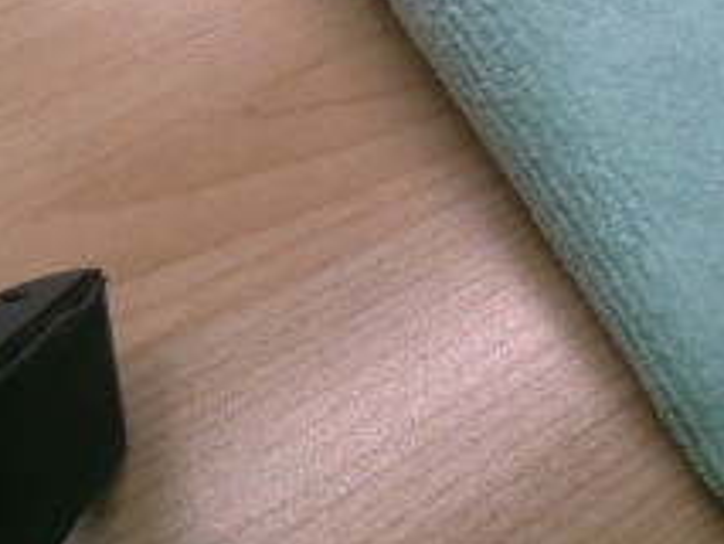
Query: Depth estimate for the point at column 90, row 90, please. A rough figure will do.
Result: The point at column 90, row 90 appears at a camera distance of 5 inches.
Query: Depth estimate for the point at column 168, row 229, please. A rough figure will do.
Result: The point at column 168, row 229 appears at a camera distance of 4 inches.
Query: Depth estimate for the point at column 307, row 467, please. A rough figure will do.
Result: The point at column 307, row 467 appears at a camera distance of 4 inches.
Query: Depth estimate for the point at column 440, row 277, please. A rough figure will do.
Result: The point at column 440, row 277 appears at a camera distance of 4 inches.
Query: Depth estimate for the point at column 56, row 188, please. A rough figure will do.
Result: The point at column 56, row 188 appears at a camera distance of 5 inches.
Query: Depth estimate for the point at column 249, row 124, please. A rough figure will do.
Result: The point at column 249, row 124 appears at a camera distance of 5 inches.
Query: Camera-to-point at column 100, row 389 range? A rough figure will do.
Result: The distance from the camera to the point at column 100, row 389 is 3 inches.
